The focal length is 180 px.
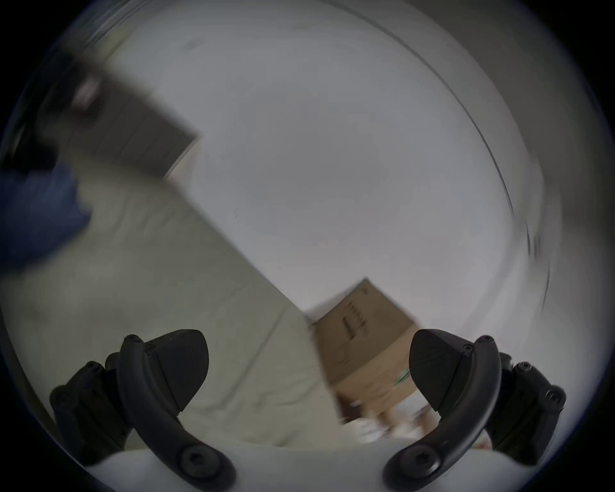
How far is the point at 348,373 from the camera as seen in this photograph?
2.215 feet

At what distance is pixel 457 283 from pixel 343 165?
4.956 ft

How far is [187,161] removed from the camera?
38.65 inches

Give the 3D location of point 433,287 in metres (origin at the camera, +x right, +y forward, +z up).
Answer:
(1.095, 1.306, -0.355)

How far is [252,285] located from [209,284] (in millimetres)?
343

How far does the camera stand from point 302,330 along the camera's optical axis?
1050mm

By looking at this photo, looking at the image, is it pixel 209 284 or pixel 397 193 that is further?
pixel 397 193

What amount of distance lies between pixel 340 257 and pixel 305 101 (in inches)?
44.20

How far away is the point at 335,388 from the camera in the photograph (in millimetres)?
673

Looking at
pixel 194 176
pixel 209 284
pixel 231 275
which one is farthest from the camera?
pixel 194 176

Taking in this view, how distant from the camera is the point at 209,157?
1.00m

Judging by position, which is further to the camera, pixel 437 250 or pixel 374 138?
pixel 437 250

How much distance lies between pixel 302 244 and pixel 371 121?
3.389 ft

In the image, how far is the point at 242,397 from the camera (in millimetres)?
335

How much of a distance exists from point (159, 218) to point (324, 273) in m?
1.00

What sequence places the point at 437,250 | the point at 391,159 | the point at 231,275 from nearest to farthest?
the point at 231,275 → the point at 391,159 → the point at 437,250

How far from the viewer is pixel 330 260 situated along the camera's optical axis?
120.6 centimetres

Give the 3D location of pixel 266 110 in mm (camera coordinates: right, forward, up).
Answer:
(-274, 993, 920)

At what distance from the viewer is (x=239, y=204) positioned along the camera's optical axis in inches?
42.56

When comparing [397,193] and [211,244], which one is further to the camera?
[397,193]

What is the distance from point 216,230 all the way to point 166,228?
1.467ft

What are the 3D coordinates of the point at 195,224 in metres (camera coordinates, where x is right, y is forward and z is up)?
(-0.558, 0.795, 0.110)

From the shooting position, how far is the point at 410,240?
4.040ft
